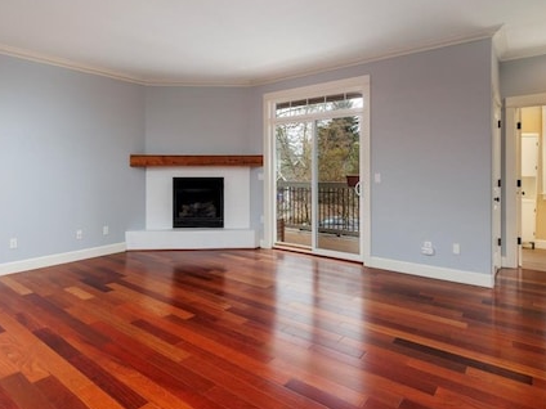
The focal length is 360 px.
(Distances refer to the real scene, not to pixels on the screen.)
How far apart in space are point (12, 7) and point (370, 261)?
185 inches

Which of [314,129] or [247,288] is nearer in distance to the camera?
[247,288]

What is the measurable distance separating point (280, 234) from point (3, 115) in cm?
413

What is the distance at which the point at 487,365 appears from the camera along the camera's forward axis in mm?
2455

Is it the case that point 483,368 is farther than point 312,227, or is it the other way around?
point 312,227

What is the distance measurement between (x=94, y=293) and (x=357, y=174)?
11.6ft

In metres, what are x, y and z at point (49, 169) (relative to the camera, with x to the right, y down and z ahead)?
(-2.87, -0.45, 4.24)

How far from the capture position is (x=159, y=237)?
5.37m

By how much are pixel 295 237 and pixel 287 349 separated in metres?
3.31

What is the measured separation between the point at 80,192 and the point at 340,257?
3.69m

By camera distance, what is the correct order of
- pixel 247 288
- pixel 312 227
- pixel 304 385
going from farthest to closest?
pixel 312 227
pixel 247 288
pixel 304 385

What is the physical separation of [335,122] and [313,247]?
6.05 feet

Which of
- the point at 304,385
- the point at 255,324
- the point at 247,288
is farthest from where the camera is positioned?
the point at 247,288

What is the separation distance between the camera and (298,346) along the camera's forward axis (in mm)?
2569

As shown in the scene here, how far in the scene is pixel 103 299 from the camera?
3.28 metres

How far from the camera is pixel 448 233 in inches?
167

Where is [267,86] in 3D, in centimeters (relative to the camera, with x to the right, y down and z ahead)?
(-11, -189, 556)

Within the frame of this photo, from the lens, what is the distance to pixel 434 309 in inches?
133

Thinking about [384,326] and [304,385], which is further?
[384,326]

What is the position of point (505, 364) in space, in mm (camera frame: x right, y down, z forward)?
(1428, 988, 2487)

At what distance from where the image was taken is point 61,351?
2326 millimetres

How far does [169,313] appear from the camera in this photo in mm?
3038

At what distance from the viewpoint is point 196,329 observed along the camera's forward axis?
2747 millimetres
